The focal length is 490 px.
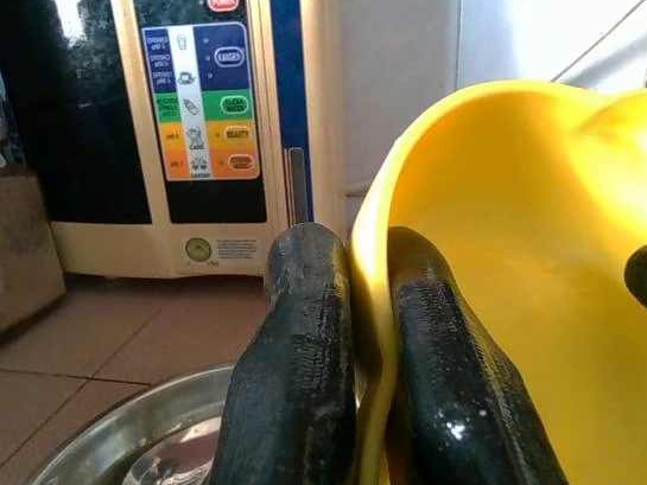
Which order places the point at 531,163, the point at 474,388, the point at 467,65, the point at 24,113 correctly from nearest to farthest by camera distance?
the point at 474,388 → the point at 531,163 → the point at 24,113 → the point at 467,65

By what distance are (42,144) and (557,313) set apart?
13.64 inches

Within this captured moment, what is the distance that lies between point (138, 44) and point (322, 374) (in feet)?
1.006

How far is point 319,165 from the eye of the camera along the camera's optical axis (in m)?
0.324

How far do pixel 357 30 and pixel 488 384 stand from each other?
0.439 meters

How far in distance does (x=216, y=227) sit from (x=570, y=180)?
248mm

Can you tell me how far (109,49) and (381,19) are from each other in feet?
0.810

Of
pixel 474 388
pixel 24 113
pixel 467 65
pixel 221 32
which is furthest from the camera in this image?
pixel 467 65

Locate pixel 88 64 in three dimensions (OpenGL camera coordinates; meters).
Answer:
(-0.156, 0.119, -0.312)

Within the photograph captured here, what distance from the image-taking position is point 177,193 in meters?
0.335

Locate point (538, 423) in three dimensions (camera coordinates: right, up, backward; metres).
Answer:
(0.026, -0.022, -0.058)

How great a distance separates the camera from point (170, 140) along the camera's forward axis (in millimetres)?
322

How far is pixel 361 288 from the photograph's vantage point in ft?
0.258

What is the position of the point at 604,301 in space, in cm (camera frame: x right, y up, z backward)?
(8.8, -1.9, -14.9)

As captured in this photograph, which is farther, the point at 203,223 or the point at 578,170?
the point at 203,223

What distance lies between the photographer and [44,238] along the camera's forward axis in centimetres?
34.2

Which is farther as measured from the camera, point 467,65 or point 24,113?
point 467,65

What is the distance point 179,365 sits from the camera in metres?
0.298

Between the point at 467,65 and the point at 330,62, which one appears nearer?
the point at 330,62

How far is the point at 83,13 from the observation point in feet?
0.986

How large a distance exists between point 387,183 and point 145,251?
1.001 feet

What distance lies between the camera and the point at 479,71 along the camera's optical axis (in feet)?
1.440

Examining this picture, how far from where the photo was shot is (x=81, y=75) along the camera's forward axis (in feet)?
1.034
